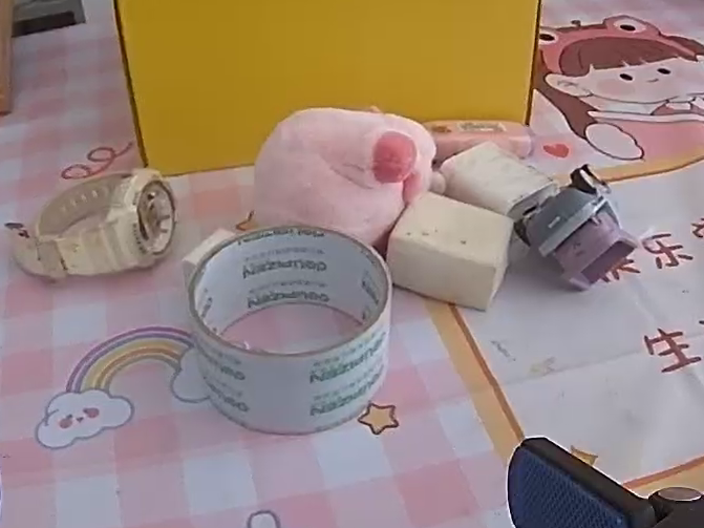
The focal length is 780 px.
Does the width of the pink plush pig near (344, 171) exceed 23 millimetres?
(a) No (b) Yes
(b) Yes
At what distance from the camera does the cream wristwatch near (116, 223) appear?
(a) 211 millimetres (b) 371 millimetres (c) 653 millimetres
(b) 371 millimetres
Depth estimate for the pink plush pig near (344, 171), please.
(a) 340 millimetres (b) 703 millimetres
(a) 340 millimetres
